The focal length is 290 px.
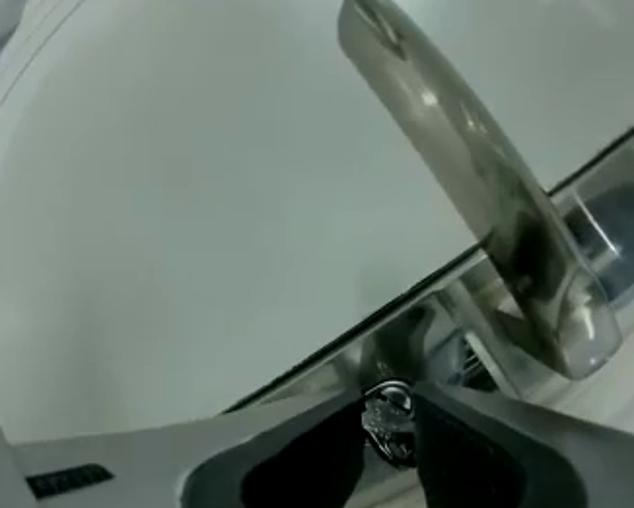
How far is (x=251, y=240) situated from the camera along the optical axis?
0.158m

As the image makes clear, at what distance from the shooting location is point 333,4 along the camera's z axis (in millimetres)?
152

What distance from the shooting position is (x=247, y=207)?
0.524 feet

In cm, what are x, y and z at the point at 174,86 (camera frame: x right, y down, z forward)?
(-10.0, -10.9, 18.0)

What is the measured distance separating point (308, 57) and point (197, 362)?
0.186 m

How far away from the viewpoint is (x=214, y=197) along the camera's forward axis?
16.5 cm

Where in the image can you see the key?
[389,425]

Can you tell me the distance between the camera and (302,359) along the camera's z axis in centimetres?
14.9

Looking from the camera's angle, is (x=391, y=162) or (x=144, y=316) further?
(x=144, y=316)

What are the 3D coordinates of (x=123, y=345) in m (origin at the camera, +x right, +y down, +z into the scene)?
(-0.127, 0.058, 0.179)

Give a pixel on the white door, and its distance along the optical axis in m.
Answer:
(193, 115), 0.173 m

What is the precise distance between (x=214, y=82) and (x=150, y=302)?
0.139 m

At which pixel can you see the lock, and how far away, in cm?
(452, 327), 12.0 cm

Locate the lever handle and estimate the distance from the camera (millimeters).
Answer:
(469,180), 68 millimeters

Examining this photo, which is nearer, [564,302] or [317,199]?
[564,302]

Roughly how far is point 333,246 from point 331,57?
0.358 feet

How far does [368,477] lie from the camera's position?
0.127 m

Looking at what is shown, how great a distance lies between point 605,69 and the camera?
0.103 metres

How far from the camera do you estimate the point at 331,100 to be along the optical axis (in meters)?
0.150

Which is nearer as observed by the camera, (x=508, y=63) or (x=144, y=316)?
(x=508, y=63)

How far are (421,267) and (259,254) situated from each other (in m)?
0.083
